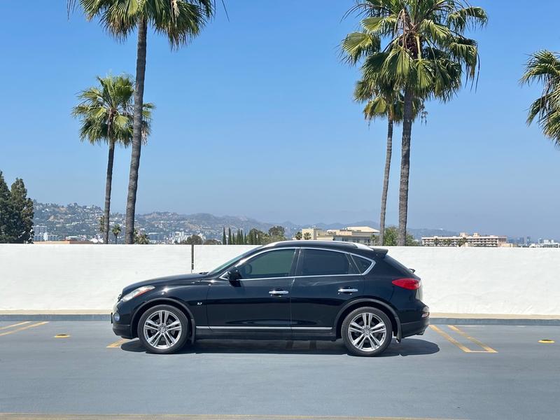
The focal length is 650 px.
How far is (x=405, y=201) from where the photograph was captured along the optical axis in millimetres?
19672

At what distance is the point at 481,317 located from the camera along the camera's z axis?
13.2m

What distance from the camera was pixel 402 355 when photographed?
936 centimetres

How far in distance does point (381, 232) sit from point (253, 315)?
25831 mm

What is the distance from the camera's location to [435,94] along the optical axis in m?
18.4

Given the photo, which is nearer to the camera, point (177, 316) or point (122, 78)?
point (177, 316)

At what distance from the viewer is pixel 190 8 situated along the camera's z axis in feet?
58.5

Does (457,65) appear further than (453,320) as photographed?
Yes

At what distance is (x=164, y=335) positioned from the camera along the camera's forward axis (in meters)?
9.20

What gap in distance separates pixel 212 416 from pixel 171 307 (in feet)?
10.3

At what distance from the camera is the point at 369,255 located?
31.2ft

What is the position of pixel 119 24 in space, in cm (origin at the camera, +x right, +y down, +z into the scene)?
(-432, -500, 1753)

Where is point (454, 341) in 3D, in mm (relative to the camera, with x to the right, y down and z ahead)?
(2875, 2172, 10734)

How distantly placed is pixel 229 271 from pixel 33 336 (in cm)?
423

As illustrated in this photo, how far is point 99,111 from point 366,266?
2643 centimetres

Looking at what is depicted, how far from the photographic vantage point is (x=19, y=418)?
6.10 meters

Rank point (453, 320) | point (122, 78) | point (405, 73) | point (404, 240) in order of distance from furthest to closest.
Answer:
point (122, 78), point (404, 240), point (405, 73), point (453, 320)

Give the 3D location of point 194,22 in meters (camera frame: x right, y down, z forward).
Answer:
(-2.35, -5.16, 17.89)

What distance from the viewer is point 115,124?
109 ft

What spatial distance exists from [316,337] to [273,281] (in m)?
0.99

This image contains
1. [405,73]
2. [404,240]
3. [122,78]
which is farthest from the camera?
[122,78]

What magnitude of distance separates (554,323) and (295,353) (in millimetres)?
6424
